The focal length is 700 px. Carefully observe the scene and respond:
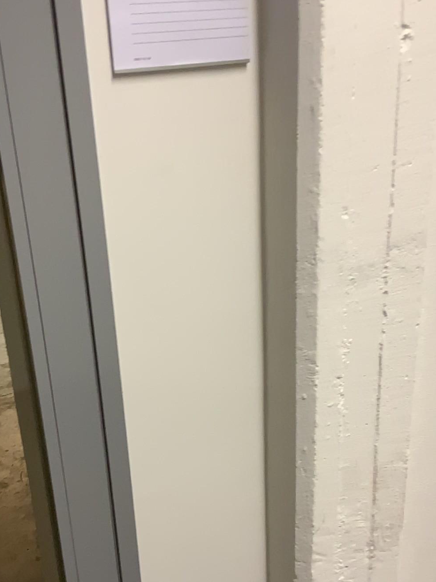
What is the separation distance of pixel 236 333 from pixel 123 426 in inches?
9.6

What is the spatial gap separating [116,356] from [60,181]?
0.29 m

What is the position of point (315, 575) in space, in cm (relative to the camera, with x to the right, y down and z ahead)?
(18, 53, 130)

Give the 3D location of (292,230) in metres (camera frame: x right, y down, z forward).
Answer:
(0.11, -0.09, 1.10)

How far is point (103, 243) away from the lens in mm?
1027

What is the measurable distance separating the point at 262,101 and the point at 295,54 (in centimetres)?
10

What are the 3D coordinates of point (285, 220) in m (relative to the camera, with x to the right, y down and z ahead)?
(0.11, -0.11, 1.13)

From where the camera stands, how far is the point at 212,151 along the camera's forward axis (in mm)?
1075

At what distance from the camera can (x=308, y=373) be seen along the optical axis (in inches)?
45.2

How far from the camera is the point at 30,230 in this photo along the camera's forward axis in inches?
37.7

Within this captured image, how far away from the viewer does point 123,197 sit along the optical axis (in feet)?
3.37

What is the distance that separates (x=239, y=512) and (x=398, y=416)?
0.35 meters

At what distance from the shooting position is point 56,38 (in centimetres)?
91

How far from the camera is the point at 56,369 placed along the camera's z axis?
104 cm

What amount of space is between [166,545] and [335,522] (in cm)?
31

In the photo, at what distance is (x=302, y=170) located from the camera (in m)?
1.04

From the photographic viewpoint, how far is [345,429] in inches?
48.3

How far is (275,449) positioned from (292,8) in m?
0.73
